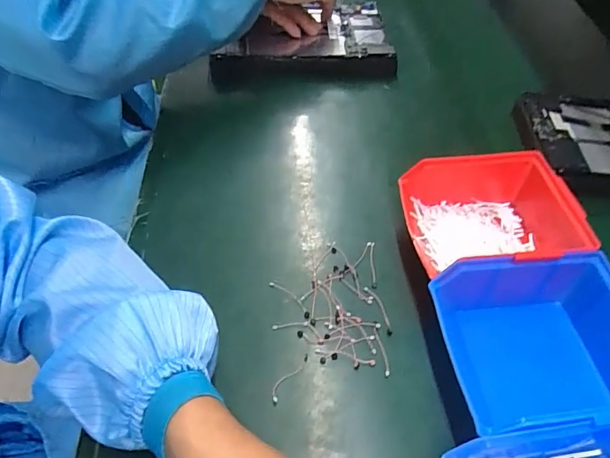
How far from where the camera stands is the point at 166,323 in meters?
0.262

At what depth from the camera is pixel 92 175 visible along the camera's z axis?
655mm

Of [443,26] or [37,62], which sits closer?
[37,62]

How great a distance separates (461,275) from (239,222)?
0.215m

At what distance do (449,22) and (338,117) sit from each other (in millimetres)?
299

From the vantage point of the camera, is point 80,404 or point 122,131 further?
point 122,131

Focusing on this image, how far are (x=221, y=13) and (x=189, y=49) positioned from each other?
5.1cm

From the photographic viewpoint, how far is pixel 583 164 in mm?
472

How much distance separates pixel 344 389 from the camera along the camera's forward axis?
12.58 inches

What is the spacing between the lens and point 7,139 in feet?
1.901

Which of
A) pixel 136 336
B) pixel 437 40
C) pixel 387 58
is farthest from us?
pixel 437 40

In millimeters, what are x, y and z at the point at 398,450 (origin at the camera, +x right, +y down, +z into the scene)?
(66, 155, 291)

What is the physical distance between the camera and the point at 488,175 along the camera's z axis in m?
0.412

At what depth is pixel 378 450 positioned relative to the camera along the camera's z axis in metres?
0.291

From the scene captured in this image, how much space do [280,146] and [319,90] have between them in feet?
0.366

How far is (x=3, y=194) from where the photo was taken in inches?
11.94

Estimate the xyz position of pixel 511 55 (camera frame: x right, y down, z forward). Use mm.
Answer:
(283, -235, 603)

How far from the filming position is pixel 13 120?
0.571 meters

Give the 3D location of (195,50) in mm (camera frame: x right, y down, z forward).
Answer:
(-117, -192, 495)

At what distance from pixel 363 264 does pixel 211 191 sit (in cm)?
18.1

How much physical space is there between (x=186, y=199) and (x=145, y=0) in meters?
0.185

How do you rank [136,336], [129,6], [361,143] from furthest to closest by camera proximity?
1. [361,143]
2. [129,6]
3. [136,336]
